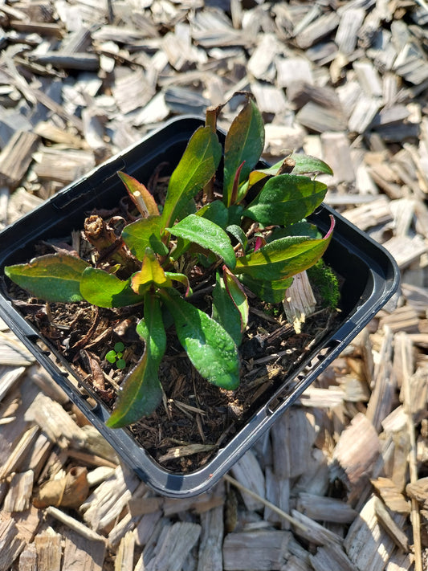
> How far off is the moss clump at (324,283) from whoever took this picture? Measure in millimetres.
Seen from the camera, the moss clump at (324,283) lies at a depth of 248 mm.
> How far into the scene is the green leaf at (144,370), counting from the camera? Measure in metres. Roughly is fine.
The distance between the lens and the green leaf at (144,370) is 0.21 m.
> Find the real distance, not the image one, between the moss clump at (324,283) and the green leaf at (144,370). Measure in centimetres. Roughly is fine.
The 3D distance between the moss clump at (324,283) and the green leaf at (144,370) comes to 8 cm.
